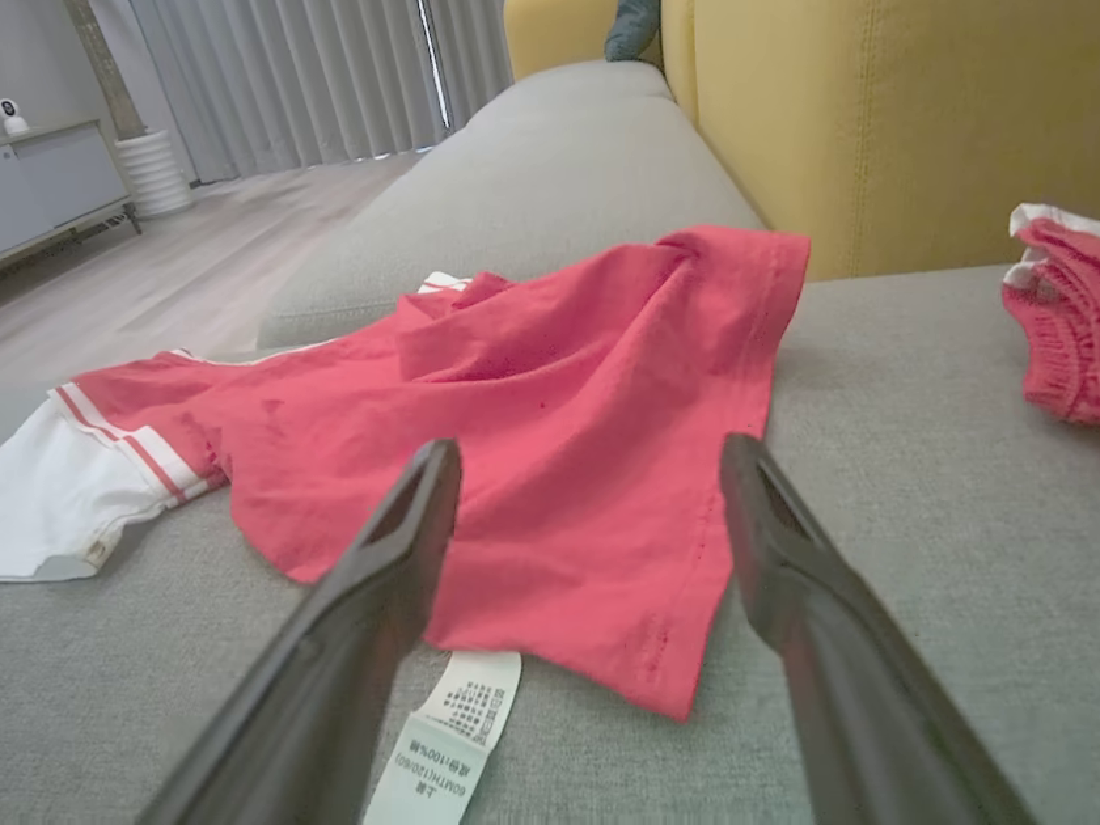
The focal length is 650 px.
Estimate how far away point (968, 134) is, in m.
0.474
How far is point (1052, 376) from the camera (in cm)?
24.5
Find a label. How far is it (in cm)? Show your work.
Location: (455, 728)
Opposite edges: (406, 722), (487, 760)
Size in pixels = √((487 − 406)² + (760 − 722)²) = 89 px
Actual size ≈ 2.5 cm
Depth = focal length × actual size ÷ size in pixels = 650 × 2.5 ÷ 89 = 18.3 cm
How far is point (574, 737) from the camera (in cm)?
17.7
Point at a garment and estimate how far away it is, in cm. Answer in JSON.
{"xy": [612, 427], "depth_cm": 25.9}
